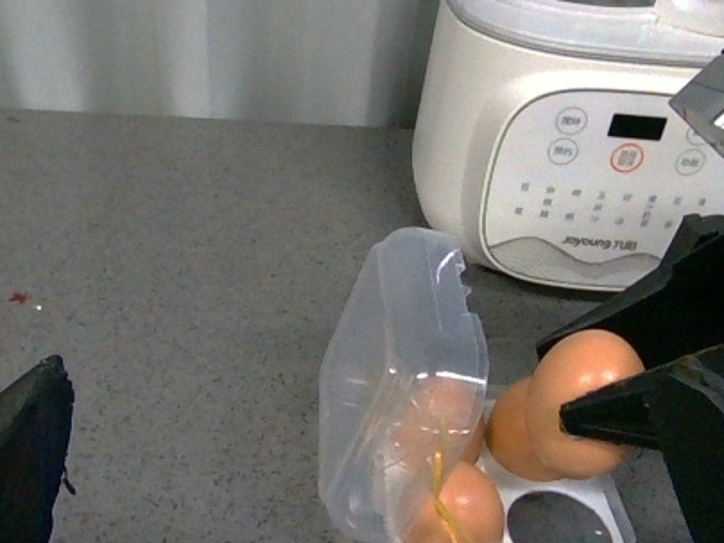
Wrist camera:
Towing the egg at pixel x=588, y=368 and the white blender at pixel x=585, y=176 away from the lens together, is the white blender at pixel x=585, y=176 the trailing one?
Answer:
No
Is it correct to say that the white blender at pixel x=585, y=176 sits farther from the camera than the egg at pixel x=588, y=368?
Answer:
Yes
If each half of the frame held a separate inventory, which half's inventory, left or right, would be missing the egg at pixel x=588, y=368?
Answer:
Left
